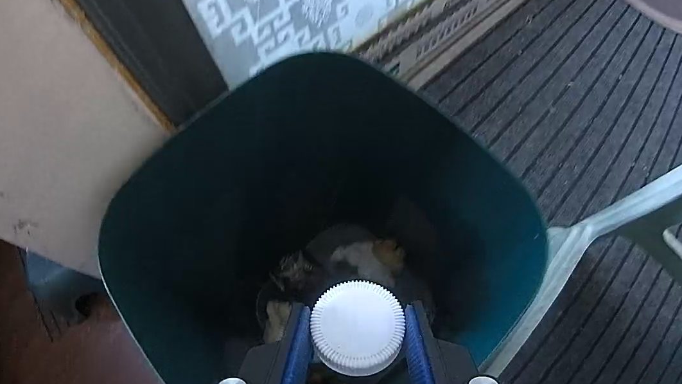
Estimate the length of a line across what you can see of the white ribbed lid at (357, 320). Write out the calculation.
Real span ≈ 3.1 cm
Edge pixels: (357, 280), (357, 377)
Span in the image = 377 − 280 = 97 px
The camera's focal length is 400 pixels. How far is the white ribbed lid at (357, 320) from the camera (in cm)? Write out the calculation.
Depth = focal length × real span / span in the image = 400 × 3.1 / 97 = 12.8 cm
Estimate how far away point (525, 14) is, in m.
0.63
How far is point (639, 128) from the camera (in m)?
0.53
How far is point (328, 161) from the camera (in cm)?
36.6
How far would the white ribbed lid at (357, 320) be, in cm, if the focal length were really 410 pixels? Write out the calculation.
Depth = focal length × real span / span in the image = 410 × 3.1 / 97 = 13.1 cm
